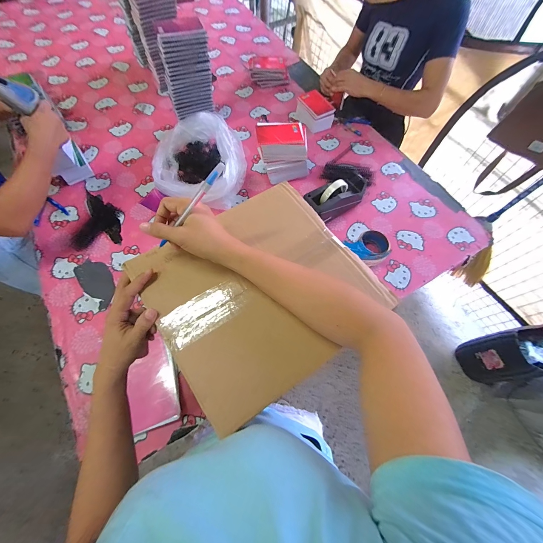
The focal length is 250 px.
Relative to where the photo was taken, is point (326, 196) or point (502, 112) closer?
point (326, 196)

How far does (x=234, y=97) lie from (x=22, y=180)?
0.84m

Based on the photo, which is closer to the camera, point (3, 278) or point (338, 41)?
point (3, 278)

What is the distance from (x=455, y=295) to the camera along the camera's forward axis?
1769 mm

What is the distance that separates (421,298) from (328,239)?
5.841 feet

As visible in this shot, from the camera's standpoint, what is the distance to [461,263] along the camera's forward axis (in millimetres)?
772

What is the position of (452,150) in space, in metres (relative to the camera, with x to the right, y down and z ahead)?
(1.037, -0.698, 1.424)

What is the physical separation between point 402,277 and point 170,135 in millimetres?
872

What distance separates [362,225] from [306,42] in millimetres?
2270

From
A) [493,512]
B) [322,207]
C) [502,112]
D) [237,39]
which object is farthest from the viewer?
[237,39]

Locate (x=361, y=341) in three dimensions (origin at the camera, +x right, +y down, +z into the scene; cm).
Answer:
(9.9, 7.7, 27.3)

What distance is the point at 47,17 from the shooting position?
1444 mm

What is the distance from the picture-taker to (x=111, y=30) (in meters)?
1.38

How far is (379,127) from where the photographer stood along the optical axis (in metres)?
1.29

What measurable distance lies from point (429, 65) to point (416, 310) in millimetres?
1448

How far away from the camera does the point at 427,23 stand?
0.89 m

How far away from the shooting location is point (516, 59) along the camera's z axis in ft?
3.31

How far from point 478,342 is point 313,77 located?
5.705ft

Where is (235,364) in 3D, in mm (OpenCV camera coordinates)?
(-46, 119, 317)

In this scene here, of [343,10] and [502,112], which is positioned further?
[343,10]

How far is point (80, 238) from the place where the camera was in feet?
2.41

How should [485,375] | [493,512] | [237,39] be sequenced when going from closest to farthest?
[493,512]
[237,39]
[485,375]

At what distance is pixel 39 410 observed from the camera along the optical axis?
1.39 metres
